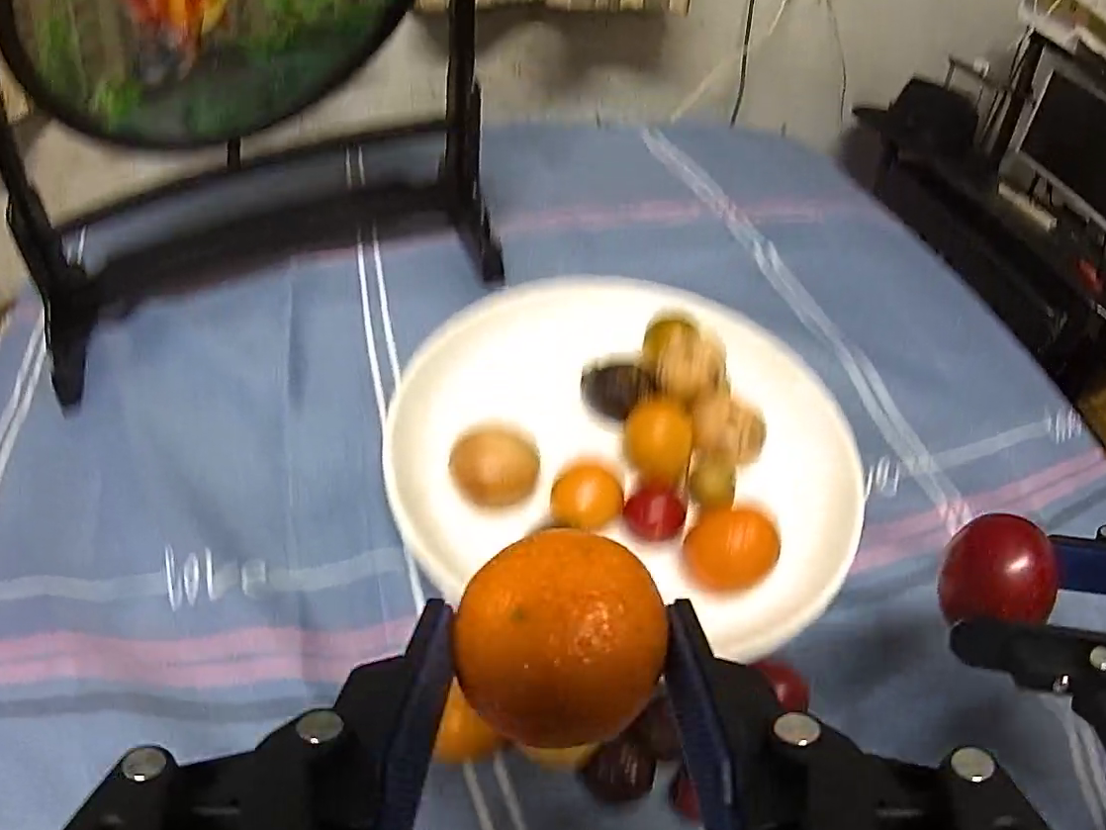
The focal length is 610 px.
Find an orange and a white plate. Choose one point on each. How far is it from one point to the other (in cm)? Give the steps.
Orange: at (558, 631), depth ~ 10.4 cm
White plate: at (508, 358), depth ~ 36.2 cm
Offset in the image plane ~ 9.4 cm
Depth offset = 36.2 - 10.4 = 25.8 cm
Straight-line distance = sqrt(offset in the image plane**2 + depth offset**2) = sqrt(9.4**2 + 25.8**2) = 27.5 cm
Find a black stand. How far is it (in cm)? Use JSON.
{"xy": [218, 229], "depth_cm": 38.2}
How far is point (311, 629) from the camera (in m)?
0.26
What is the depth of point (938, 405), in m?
0.37
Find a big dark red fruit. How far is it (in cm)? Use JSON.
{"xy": [998, 569], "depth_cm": 13.9}
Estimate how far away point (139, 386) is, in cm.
34.9
